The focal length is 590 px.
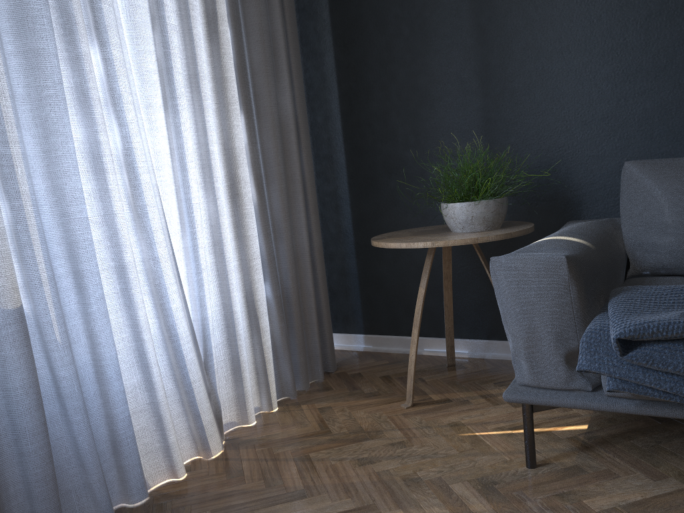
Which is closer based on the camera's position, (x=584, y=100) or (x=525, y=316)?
(x=525, y=316)

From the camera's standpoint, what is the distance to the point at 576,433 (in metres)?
1.81

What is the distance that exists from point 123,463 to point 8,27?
45.8 inches

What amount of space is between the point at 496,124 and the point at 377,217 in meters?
0.68

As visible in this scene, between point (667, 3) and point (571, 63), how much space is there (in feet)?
1.15

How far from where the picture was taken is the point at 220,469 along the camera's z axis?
1.82 metres

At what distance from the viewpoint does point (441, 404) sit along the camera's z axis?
2142 millimetres

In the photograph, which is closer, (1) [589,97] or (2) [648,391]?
(2) [648,391]

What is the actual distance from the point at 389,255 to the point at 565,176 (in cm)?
85

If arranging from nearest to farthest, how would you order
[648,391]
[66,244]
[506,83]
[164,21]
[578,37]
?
1. [648,391]
2. [66,244]
3. [164,21]
4. [578,37]
5. [506,83]

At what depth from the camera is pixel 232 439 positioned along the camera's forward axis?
203 cm

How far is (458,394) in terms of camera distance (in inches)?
87.4

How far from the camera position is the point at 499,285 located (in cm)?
162

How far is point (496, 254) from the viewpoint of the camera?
2511 millimetres

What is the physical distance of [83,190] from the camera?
159 centimetres

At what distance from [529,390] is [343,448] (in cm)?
62

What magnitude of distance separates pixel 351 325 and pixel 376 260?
37 centimetres

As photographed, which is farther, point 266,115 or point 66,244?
point 266,115

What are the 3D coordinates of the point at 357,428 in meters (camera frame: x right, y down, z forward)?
(0.05, 0.55, 2.01)

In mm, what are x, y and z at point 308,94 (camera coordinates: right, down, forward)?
(-158, -821, 2836)

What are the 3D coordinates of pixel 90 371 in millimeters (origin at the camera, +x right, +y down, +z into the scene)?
(-683, 287, 1608)

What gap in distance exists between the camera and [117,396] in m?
1.62

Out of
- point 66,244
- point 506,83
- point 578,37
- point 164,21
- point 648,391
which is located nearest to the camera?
point 648,391
